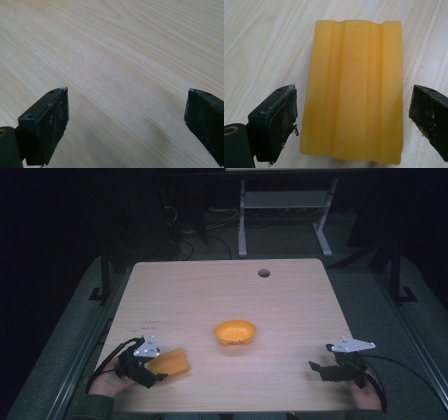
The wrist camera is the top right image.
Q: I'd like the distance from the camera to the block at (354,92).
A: Maybe 10.9 cm.
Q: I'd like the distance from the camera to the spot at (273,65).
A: Maybe 15.7 cm.
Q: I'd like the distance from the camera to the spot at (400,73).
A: Maybe 10.9 cm.
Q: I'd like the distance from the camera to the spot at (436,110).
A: Maybe 7.4 cm.
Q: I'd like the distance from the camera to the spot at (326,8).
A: Maybe 16.5 cm.
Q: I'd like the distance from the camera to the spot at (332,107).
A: Maybe 11.0 cm.
